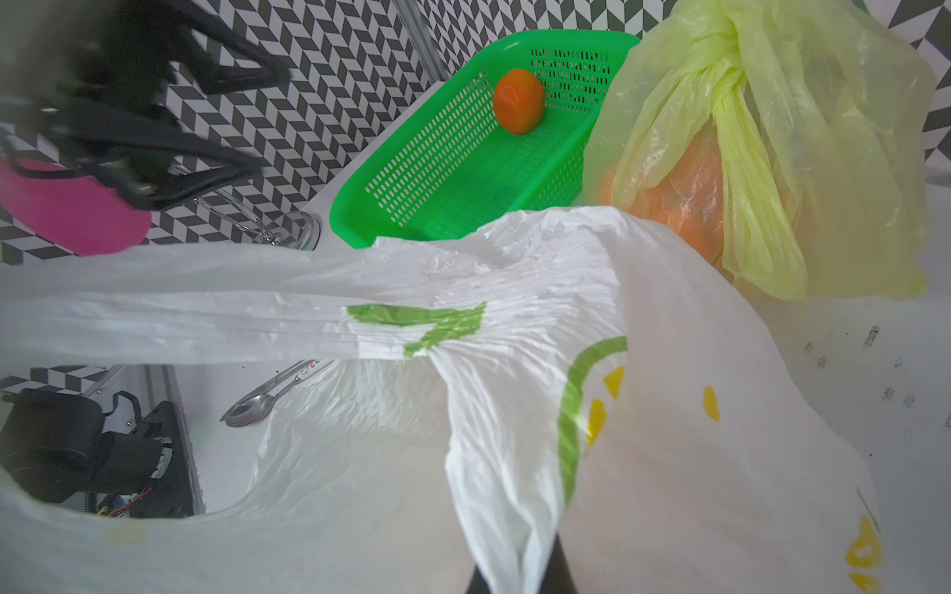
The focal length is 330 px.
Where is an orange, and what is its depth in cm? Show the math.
Position in the image: (520, 91)
Opposite edges: (494, 91), (543, 111)
Span in pixels = sqrt((543 - 494)^2 + (111 - 91)^2) = 53 px
Physical span: about 8.0 cm
Depth = focal length * physical span / span in pixels = 330 * 8.0 / 53 = 49.8 cm
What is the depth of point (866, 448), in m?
0.228
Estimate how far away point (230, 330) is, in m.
0.107
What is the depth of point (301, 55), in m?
0.591
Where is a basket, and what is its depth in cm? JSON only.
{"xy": [453, 172], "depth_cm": 53.8}
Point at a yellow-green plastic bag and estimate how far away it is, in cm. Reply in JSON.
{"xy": [807, 83], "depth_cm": 18.8}
